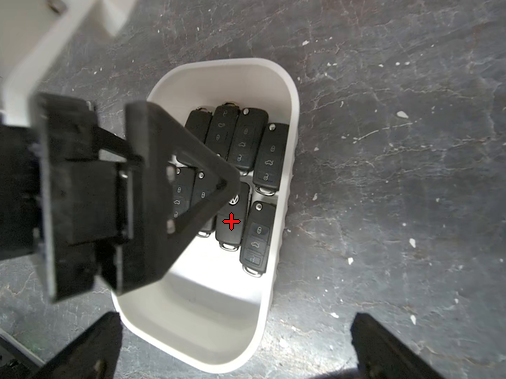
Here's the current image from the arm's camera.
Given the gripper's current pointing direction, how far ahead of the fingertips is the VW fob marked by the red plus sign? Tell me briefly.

140 millimeters from the fingertips.

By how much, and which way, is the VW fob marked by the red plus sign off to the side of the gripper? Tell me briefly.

10 millimeters left or so.

